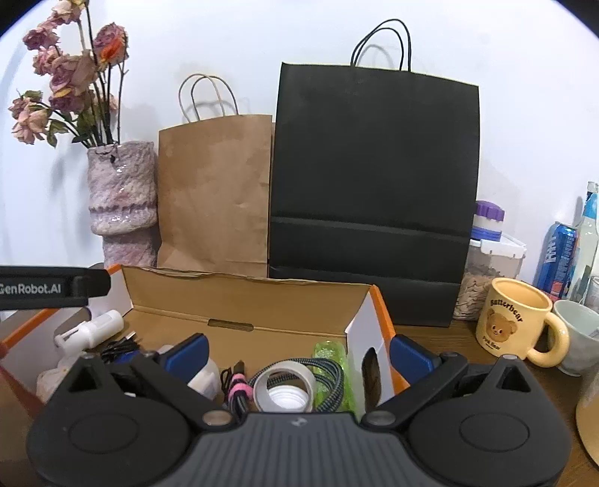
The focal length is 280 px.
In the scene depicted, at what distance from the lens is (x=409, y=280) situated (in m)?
0.331

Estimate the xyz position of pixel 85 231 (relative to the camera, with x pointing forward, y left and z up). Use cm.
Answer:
(52.4, 52.3, 9.4)

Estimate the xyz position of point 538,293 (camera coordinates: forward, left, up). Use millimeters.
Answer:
(275, -324, -31)

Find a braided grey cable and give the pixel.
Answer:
(333, 378)

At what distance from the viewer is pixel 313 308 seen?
31.0 cm

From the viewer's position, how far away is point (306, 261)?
346mm

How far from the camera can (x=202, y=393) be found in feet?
0.615

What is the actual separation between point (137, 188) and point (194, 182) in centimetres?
9.9

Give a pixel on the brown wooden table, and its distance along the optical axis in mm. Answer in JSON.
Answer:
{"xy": [461, 337], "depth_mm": 316}

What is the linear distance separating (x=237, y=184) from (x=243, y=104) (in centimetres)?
14.8

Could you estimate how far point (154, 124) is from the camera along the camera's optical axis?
1.359 ft

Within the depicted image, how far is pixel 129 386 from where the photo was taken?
0.239 ft

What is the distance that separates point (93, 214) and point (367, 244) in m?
0.425

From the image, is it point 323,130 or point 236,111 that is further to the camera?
point 236,111

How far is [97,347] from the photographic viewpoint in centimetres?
24.9

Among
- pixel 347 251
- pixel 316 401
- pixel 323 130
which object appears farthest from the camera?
pixel 347 251

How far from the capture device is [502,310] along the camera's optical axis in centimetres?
26.3

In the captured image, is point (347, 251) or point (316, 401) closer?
point (316, 401)

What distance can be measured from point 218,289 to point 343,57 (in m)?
0.389
